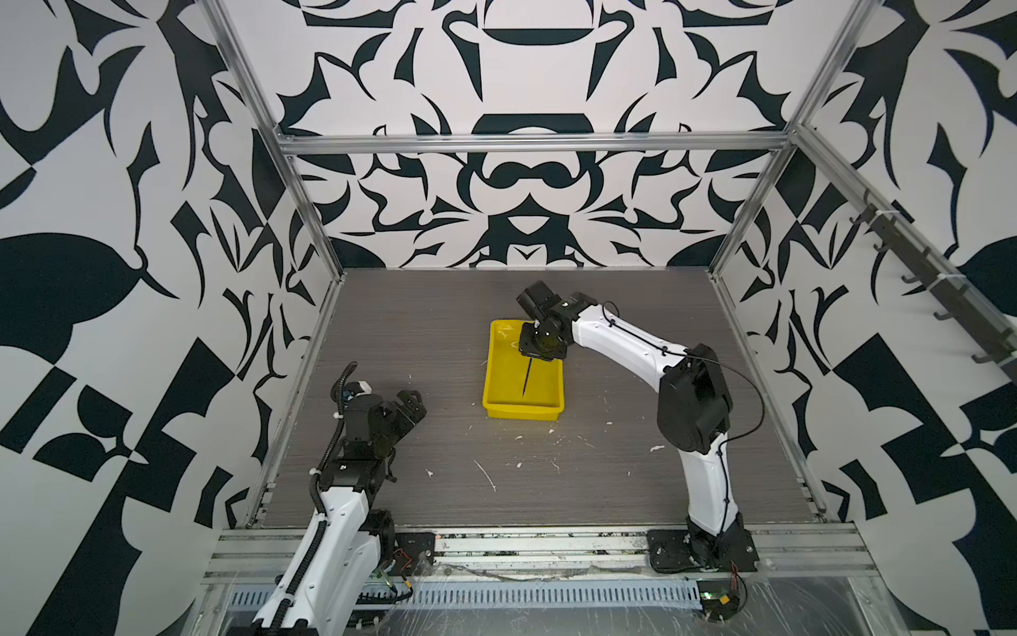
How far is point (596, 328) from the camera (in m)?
0.635
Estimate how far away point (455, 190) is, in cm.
107.6
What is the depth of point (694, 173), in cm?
103.9
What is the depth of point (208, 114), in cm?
75.9
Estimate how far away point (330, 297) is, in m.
1.242
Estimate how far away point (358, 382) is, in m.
0.786
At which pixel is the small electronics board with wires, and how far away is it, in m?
(720, 598), 0.716 m
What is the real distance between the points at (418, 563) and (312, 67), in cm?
100.8
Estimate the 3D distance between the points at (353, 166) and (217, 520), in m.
0.822
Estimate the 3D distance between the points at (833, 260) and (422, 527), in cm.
99.9
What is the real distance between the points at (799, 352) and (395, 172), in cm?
107.4
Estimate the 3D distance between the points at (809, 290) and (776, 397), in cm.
28.8
